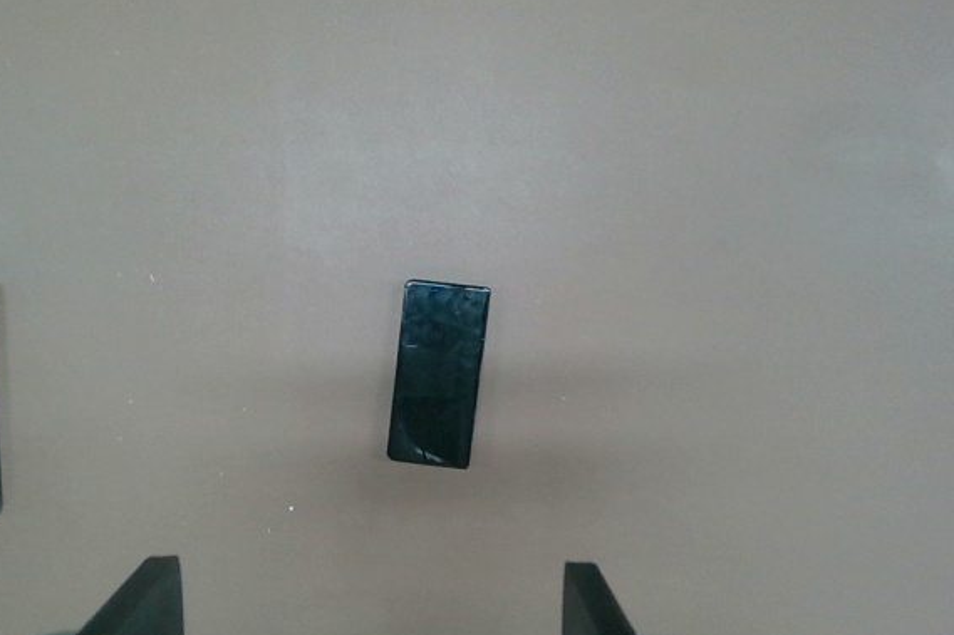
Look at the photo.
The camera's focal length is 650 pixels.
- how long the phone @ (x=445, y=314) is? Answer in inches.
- I'd guess 6.2 inches.
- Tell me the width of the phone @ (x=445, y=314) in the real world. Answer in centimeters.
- It measures about 7.1 centimeters.
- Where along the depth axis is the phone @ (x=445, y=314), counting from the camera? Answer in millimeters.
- Estimated at 548 millimeters.
